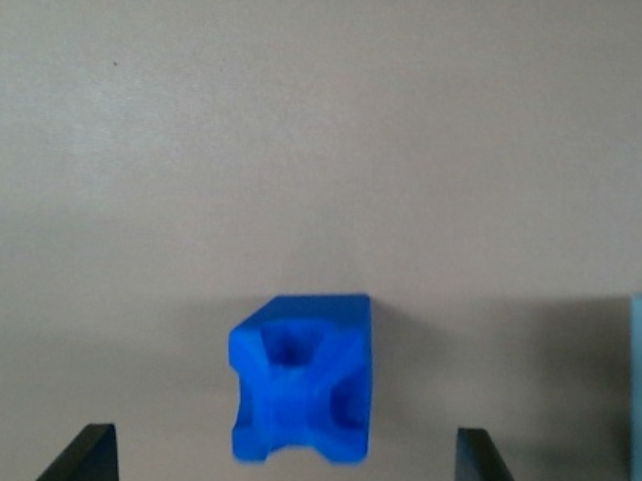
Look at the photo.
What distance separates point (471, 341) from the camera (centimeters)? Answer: 26.4 centimeters
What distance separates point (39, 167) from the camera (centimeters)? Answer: 27.9 centimeters
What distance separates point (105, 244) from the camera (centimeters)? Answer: 27.8 centimeters
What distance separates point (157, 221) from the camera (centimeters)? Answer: 27.5 centimeters
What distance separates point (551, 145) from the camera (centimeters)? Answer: 25.8 centimeters
